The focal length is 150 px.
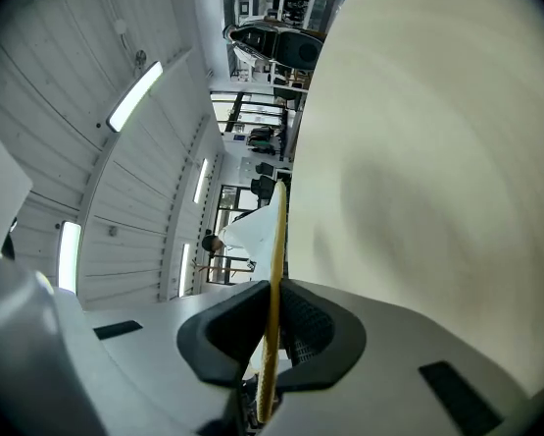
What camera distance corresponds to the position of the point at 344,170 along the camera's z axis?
0.25 m

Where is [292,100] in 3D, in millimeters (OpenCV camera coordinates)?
(470, -2709, 2828)

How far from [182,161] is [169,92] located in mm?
1545

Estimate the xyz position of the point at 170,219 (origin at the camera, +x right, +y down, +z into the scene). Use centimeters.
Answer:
(-222.8, 6.0, 289.5)

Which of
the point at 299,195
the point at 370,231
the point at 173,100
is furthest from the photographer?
the point at 173,100

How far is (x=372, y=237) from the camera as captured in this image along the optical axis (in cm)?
17.1

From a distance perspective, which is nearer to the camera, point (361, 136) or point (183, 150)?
point (361, 136)

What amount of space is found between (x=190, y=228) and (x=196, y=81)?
3846 mm

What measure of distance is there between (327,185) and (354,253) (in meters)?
0.18

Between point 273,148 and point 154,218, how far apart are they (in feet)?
14.60

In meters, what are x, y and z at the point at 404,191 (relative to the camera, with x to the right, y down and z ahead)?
(0.139, -0.025, 0.122)

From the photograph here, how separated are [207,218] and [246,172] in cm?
207.4

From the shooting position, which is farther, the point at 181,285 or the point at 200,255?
the point at 200,255

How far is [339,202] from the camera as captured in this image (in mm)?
271

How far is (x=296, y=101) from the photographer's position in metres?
2.67

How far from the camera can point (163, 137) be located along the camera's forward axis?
2.18m

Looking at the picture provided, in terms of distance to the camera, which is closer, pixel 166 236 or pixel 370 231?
pixel 370 231

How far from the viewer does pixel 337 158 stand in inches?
11.13

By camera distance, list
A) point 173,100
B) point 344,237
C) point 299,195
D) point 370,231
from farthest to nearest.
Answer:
point 173,100 → point 299,195 → point 344,237 → point 370,231

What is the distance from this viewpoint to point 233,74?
2.21 metres

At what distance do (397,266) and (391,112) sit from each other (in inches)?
7.17

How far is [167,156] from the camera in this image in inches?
96.70

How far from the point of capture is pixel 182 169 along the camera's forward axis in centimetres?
314.5
